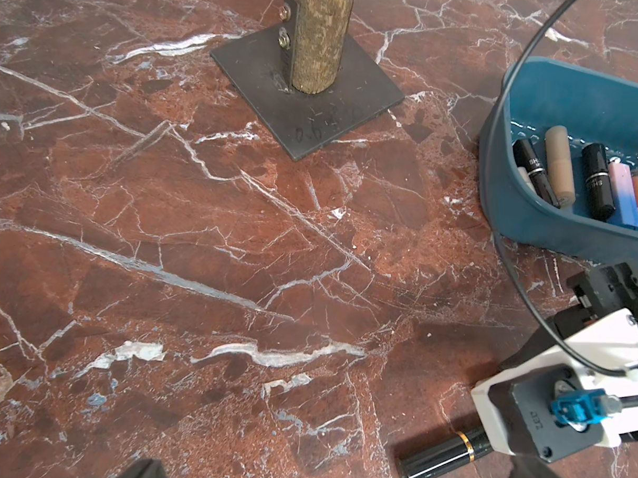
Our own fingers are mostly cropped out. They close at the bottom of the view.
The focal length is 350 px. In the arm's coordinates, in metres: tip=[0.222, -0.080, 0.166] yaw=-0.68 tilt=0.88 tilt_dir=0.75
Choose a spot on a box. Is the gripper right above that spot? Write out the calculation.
Box: pixel (542, 99)
Going straight down, the gripper lands at: (294, 451)
Gap right in the image ≈ 0.234 m
Gap up in the image ≈ 0.301 m
Image right, in the arm's axes = (cos(yaw), sin(yaw)) = (cos(-0.68), sin(-0.68)) = (0.778, -0.629)
Image up, in the arm's axes = (-sin(yaw), cos(yaw)) = (0.629, 0.778)
Move = gap right × image right + gap up × image up = 0.234 × (0.778, -0.629) + 0.301 × (0.629, 0.778) = (0.371, 0.087) m
Target = tip + move = (0.222, -0.080) + (0.371, 0.087) = (0.593, 0.007) m
Distance to move = √(0.371² + 0.087²) = 0.381 m
Lined up (within 0.02 m)? 0.381 ≥ 0.02, so no
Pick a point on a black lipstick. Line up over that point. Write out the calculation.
Black lipstick: pixel (443, 457)
Going straight down, the gripper lands at: (294, 451)
Gap right in the image ≈ 0.098 m
Gap up in the image ≈ -0.004 m
Image right, in the arm's axes = (cos(yaw), sin(yaw)) = (cos(-0.68), sin(-0.68)) = (0.778, -0.629)
Image up, in the arm's axes = (-sin(yaw), cos(yaw)) = (0.629, 0.778)
Move = gap right × image right + gap up × image up = 0.098 × (0.778, -0.629) + (-0.004) × (0.629, 0.778) = (0.074, -0.065) m
Target = tip + move = (0.222, -0.080) + (0.074, -0.065) = (0.296, -0.145) m
Distance to move = √(0.074² + (-0.065)²) = 0.098 m
Lined up to begin with (within 0.02 m)? 0.098 ≥ 0.02, so no
